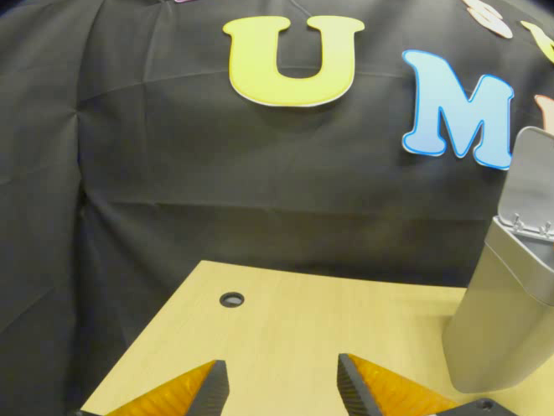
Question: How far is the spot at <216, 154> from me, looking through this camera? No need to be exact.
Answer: about 57 cm

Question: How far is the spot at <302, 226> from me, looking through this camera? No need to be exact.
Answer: about 59 cm

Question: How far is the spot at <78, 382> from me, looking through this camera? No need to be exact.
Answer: about 54 cm

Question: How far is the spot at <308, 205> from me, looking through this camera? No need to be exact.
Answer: about 57 cm

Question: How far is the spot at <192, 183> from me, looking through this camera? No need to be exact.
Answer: about 61 cm

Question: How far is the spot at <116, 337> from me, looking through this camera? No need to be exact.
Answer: about 78 cm

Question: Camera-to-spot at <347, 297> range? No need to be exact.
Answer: about 53 cm

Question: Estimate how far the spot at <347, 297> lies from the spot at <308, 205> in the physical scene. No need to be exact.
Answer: about 24 cm

